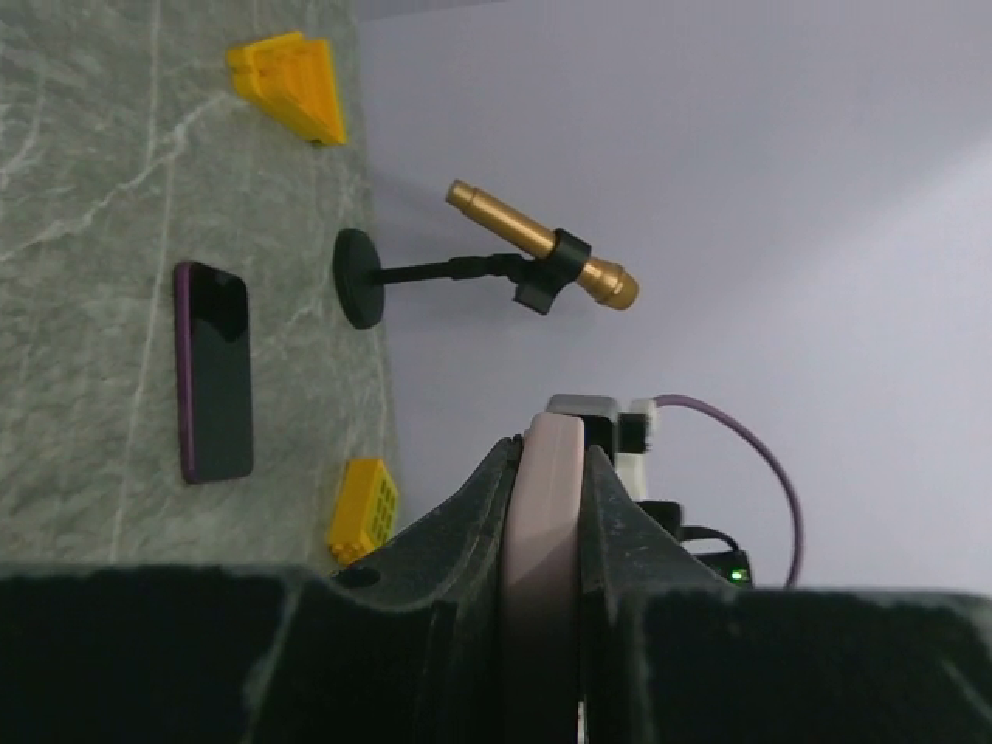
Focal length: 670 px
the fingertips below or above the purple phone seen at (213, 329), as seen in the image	below
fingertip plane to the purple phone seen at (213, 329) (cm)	22.8
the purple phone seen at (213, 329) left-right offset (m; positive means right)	-0.248
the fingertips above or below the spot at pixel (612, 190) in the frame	below
